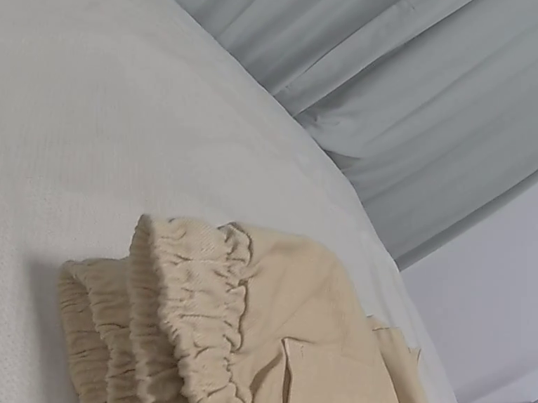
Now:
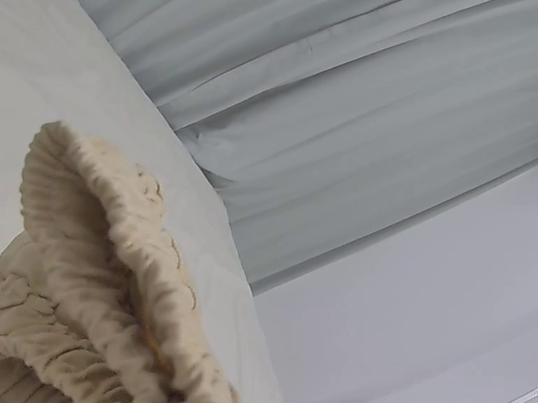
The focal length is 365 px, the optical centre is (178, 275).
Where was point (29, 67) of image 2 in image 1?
[187, 59]
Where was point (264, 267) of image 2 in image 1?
[401, 243]
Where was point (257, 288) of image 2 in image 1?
[400, 264]
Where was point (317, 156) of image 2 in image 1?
[437, 117]
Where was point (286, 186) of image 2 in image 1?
[411, 155]
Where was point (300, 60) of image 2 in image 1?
[404, 21]
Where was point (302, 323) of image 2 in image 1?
[445, 299]
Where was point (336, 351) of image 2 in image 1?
[484, 324]
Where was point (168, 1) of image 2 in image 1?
out of view
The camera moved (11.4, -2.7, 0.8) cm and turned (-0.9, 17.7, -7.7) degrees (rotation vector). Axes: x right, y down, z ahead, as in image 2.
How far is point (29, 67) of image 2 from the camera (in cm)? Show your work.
Same point in image 1: (187, 59)
Lens distortion: too large to triangulate
Estimated depth ~ 43.0 cm
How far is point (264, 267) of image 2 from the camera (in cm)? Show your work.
Same point in image 1: (401, 243)
Lens distortion: too large to triangulate
Estimated depth ~ 211.8 cm
